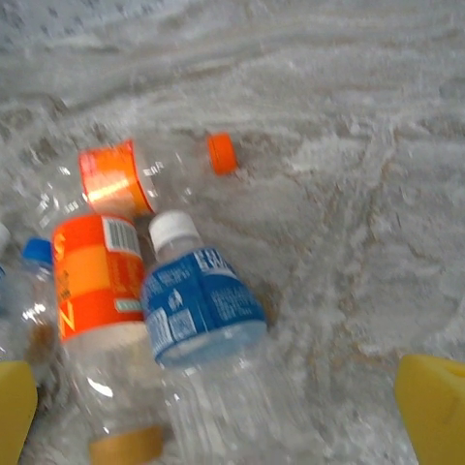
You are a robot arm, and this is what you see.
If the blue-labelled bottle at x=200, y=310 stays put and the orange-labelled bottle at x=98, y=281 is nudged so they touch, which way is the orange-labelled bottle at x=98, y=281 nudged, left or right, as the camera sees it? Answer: right
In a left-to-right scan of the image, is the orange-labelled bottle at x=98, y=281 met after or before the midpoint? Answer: before
